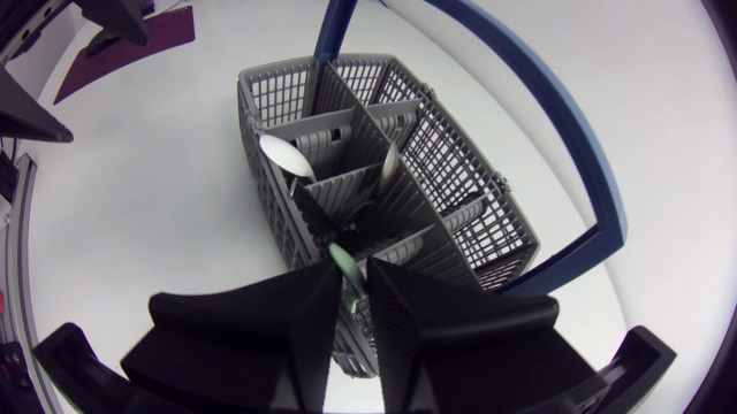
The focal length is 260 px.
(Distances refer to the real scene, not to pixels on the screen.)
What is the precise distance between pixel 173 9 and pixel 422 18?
66.9cm

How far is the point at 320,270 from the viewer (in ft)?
0.272

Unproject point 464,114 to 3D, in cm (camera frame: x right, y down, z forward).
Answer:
(18.9, -14.1, 42.2)

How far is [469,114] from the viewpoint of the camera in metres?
0.426

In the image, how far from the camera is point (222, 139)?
10.73 inches

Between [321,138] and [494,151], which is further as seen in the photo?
[494,151]

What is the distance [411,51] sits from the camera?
499 mm

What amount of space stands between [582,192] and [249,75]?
1.945 feet

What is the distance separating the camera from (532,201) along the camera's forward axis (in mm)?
360

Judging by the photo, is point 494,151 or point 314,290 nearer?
point 314,290

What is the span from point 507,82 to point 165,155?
0.625m

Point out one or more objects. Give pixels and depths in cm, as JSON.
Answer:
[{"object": "pale cutlery handle", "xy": [343, 259], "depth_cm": 10.0}]

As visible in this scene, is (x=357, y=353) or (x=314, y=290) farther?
(x=357, y=353)

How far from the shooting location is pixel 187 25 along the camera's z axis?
0.384 metres

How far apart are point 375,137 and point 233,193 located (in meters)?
0.158

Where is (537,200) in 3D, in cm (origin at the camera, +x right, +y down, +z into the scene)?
(30.0, 1.2, 36.5)

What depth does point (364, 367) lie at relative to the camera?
11.6cm

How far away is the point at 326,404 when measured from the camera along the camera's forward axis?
0.553ft
